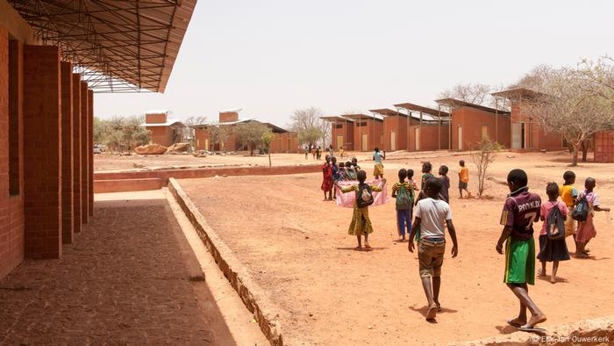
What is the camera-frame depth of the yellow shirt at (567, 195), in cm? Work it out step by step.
Edges: (569, 185), (569, 206)
True size across the view ≈ 33.1 cm
Size in the image = 206 − 185 = 21 px
Focal length ≈ 560 px
Depth = focal length × true size / size in the image = 560 × 33.1 / 21 = 882.7 cm
